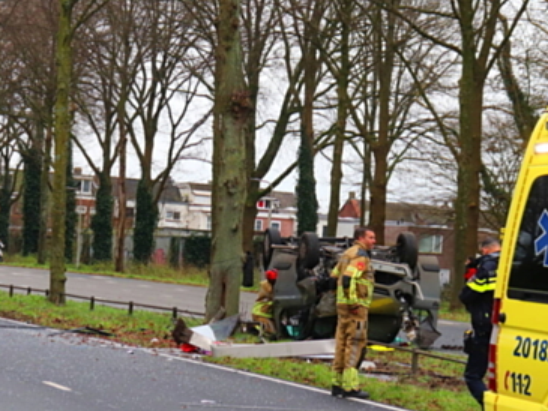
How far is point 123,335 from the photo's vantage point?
21.0 metres

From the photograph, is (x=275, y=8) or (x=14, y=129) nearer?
(x=275, y=8)

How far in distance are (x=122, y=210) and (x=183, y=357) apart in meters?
35.6

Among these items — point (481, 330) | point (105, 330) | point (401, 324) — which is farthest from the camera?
point (105, 330)

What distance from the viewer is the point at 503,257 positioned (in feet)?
26.1

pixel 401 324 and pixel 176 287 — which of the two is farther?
pixel 176 287

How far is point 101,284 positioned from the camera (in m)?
43.5

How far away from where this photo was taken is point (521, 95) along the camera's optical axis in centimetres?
3509

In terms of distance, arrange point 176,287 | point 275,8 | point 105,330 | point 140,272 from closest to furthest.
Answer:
point 105,330, point 275,8, point 176,287, point 140,272

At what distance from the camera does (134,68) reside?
46.6 meters

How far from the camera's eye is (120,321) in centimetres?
2302

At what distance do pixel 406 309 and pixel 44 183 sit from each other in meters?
38.1

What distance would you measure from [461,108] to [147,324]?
1145 centimetres

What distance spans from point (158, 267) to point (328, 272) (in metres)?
36.6

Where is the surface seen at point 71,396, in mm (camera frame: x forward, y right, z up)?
(12573, -2174, -2055)

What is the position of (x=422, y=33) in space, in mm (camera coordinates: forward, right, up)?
(26662, 3276, 3797)

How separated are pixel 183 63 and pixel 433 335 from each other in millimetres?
27417

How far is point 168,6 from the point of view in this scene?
40814mm

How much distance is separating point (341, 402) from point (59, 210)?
47.8ft

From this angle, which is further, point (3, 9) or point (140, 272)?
point (140, 272)

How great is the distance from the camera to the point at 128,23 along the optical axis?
4343 centimetres

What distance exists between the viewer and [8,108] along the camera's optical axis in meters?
50.5

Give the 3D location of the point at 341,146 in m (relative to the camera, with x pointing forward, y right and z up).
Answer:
(40.98, 2.30, 2.03)
